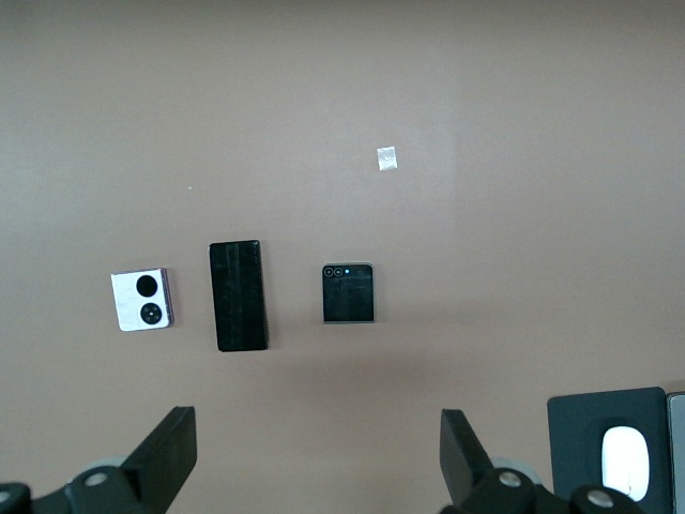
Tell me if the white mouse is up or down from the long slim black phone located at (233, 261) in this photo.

down

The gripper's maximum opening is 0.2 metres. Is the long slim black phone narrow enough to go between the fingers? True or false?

true

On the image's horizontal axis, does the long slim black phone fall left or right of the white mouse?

left

